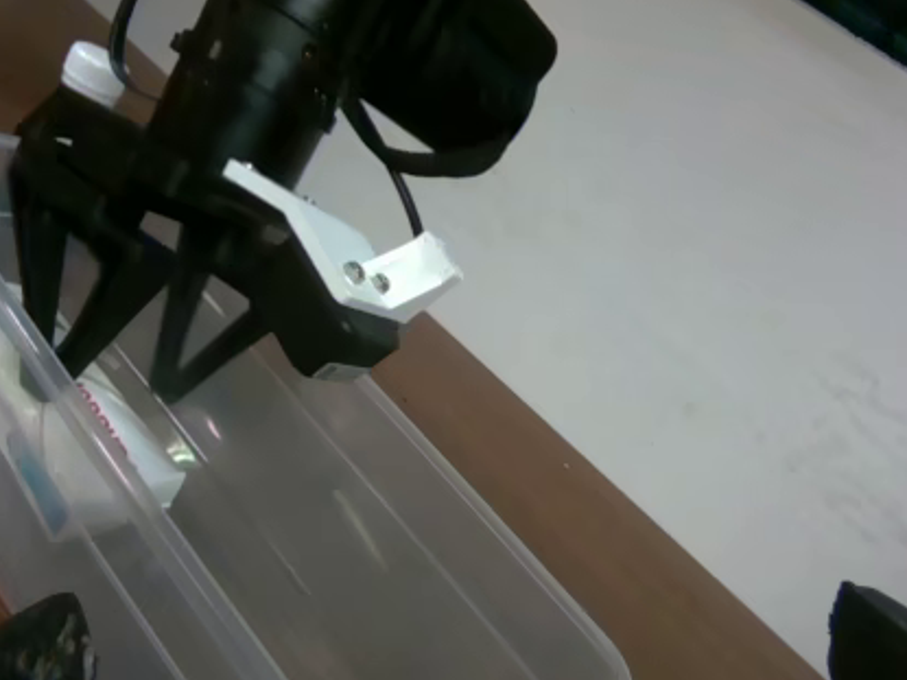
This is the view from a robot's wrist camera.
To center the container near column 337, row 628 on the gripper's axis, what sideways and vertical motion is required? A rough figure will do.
Left 2 inches / down 6 inches

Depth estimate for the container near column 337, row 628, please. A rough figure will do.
12 inches

